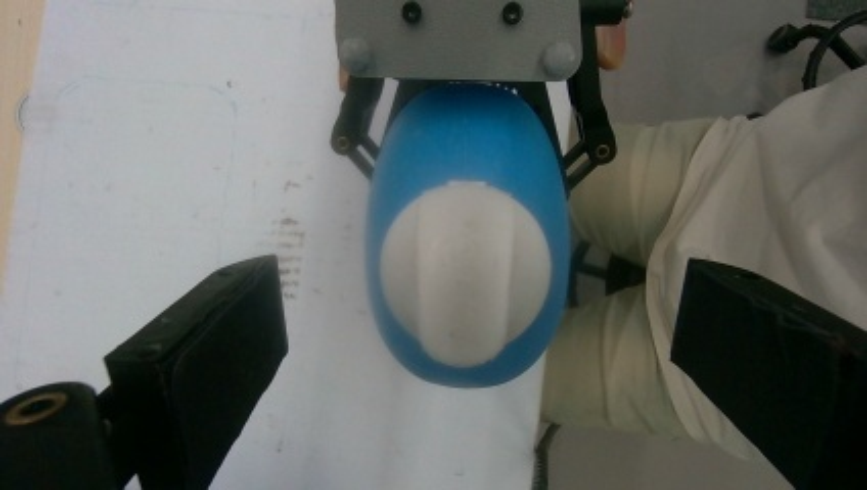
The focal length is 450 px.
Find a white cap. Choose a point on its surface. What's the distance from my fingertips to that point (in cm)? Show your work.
Where the fingertips would meet: pixel (471, 274), depth ≈ 11.4 cm
White cap: pixel (465, 260), depth ≈ 8.7 cm
Forward = object depth - fingertip depth = 8.7 - 11.4 = -2.7 cm
Right of the fingertips ≈ -0.3 cm
Down from the fingertips ≈ -0.5 cm
Distance = √(forward² + right² + down²) = √((-2.7)² + (-0.3)² + (-0.5)²) = 2.8 cm
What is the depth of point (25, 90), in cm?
42.1
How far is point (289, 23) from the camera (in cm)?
40.6
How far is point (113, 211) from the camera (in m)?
0.408
